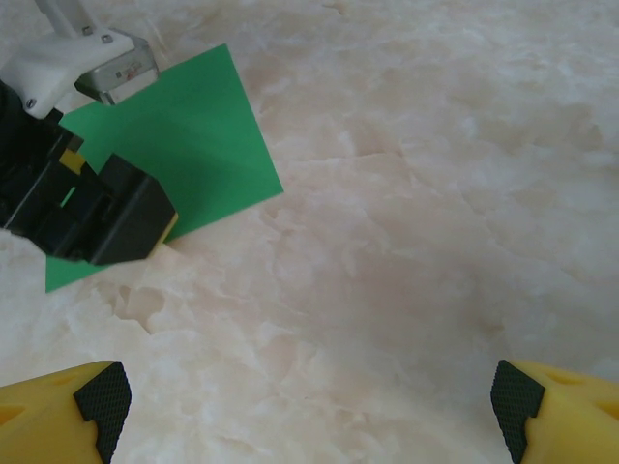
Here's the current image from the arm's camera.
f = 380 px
Query: To center the thin bright green paper sheet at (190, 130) on the gripper's axis, what sideways and vertical motion is required? Answer in a sentence.
Result: In the plane perpendicular to the gripper's axis, the tool must move to align with the thin bright green paper sheet by 10.1 cm to the left and 1.3 cm up.
Query: how far till the fingertips are even with the thin bright green paper sheet
Answer in a sentence.
Result: The remaining forward travel before the fingers are even with the thin bright green paper sheet is 26.0 cm.
